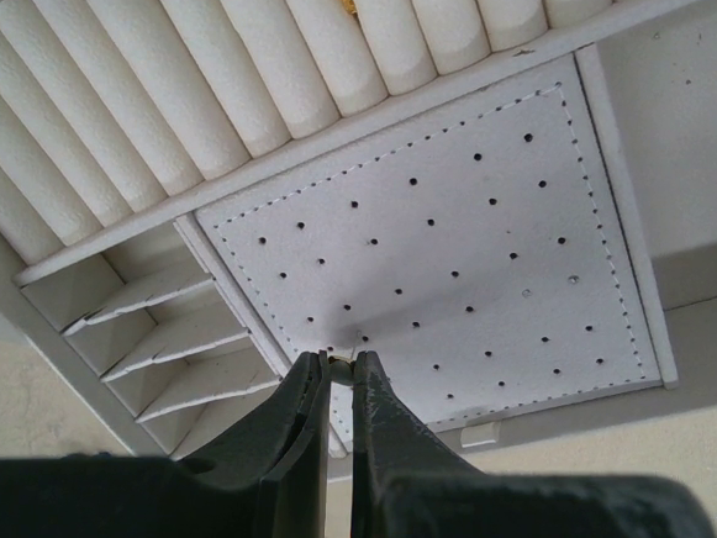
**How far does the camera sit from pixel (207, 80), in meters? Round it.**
That's 0.13 m.

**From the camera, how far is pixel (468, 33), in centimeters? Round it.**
About 12 cm from the camera.

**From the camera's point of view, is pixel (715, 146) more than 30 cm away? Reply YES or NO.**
NO

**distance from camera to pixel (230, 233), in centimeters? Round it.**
It's about 15 cm away.

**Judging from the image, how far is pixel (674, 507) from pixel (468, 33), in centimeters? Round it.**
That's roughly 11 cm.

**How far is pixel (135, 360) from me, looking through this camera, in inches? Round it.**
It's roughly 7 in from the lens.

